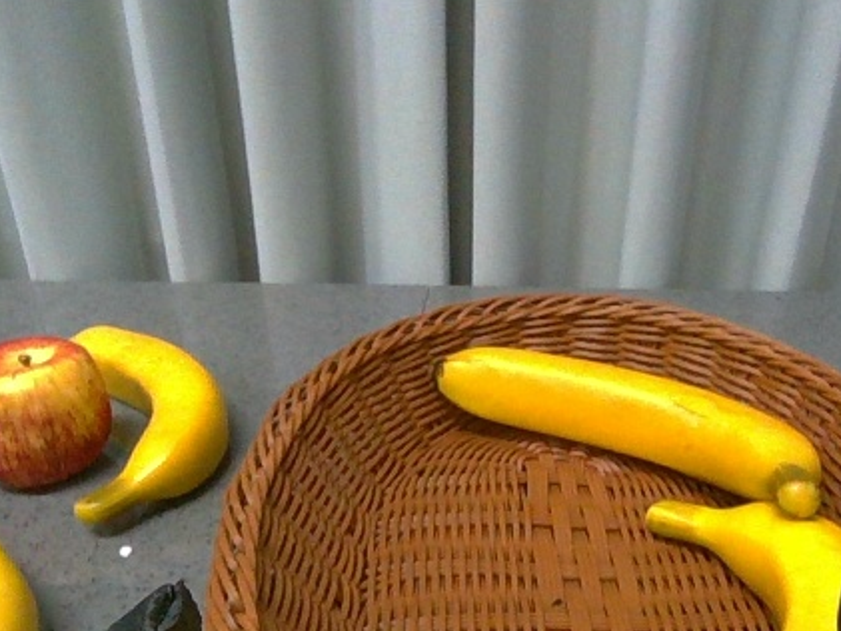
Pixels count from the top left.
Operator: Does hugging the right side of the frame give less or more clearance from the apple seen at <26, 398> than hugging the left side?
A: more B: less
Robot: A
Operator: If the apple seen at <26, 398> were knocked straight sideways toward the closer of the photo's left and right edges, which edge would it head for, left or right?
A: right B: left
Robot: B
